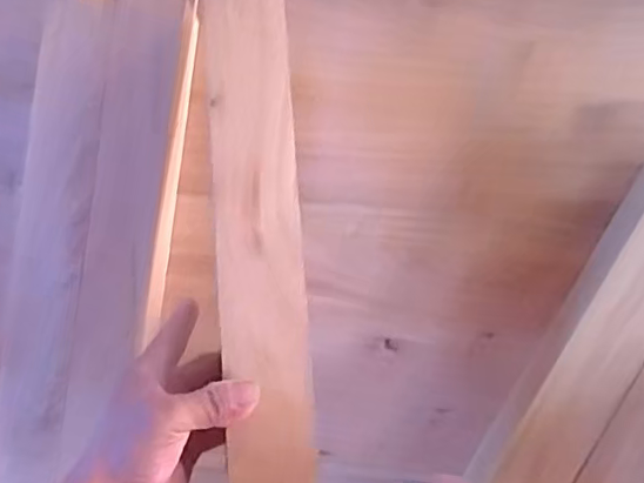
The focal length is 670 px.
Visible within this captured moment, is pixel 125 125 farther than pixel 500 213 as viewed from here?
No

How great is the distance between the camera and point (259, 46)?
1.616 ft

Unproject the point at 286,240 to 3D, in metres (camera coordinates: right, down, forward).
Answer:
(-0.026, 0.000, 0.463)

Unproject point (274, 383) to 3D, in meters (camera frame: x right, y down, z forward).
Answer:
(-0.032, 0.092, 0.431)

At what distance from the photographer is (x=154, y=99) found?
1.814 feet

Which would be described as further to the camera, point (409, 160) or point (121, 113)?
point (409, 160)

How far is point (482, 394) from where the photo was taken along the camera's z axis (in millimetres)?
610

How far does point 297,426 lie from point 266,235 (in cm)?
12.9

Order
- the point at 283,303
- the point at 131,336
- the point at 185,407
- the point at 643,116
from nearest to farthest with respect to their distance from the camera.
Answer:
the point at 185,407 → the point at 283,303 → the point at 131,336 → the point at 643,116

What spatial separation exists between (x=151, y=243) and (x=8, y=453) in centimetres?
21.2

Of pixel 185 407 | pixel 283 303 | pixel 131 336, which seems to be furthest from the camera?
pixel 131 336

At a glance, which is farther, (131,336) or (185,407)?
(131,336)

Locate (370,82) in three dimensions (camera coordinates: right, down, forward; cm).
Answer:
(4.2, -14.2, 62.1)

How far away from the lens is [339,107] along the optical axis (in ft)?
2.030

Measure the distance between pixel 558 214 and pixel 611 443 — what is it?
195mm

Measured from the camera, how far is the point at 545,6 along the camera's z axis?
61.9 centimetres

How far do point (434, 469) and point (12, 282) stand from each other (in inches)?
15.83

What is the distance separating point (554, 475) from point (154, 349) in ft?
1.083

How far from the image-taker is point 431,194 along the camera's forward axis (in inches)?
24.46

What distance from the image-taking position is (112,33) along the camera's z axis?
558mm

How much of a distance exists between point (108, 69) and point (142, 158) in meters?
0.080

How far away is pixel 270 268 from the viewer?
1.499 feet

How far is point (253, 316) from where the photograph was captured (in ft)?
1.465
